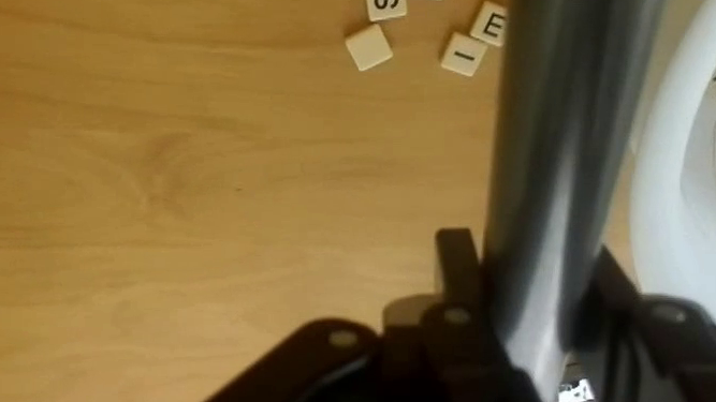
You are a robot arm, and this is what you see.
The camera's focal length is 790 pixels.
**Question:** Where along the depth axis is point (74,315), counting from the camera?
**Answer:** 0.478 m

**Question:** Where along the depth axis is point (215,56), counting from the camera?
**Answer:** 0.391 m

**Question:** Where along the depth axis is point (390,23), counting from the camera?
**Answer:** 0.388 m

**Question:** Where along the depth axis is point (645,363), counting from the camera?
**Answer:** 0.117 m

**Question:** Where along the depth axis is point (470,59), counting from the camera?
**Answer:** 0.400 m

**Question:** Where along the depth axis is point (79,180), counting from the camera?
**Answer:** 0.425 m

